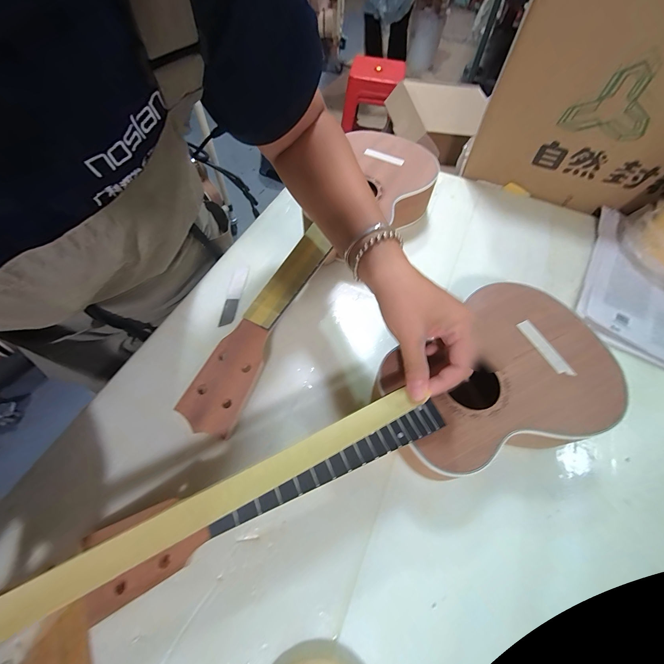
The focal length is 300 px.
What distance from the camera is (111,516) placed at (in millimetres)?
279

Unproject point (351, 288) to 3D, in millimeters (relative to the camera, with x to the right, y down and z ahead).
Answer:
(28, -62, 432)

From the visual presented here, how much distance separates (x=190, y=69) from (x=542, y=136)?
0.554 meters

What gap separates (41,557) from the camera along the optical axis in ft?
0.863

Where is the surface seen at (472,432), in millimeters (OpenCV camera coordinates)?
(126, 90, 266)

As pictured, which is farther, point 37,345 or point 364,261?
point 37,345

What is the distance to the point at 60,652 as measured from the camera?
23.3 centimetres

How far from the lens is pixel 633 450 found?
1.052 feet

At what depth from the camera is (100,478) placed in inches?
11.71

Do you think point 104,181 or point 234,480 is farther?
point 234,480

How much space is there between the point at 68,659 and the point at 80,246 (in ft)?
1.019

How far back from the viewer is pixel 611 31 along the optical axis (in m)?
0.379

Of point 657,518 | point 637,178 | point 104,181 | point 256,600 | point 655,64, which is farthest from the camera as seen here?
point 637,178

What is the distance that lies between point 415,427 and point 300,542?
149 millimetres

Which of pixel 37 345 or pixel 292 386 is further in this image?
pixel 37 345

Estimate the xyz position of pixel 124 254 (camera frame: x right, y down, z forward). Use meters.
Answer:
(-0.154, -0.057, 0.228)

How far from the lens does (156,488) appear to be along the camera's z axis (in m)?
0.295

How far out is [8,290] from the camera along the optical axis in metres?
0.194

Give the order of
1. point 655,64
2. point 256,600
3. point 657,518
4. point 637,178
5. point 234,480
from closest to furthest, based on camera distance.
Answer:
point 234,480
point 256,600
point 657,518
point 655,64
point 637,178

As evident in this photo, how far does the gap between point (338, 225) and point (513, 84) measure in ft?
1.454

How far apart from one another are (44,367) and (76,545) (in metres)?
0.285

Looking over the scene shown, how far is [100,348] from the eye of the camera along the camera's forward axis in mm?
429

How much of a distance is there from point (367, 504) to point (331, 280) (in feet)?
0.934
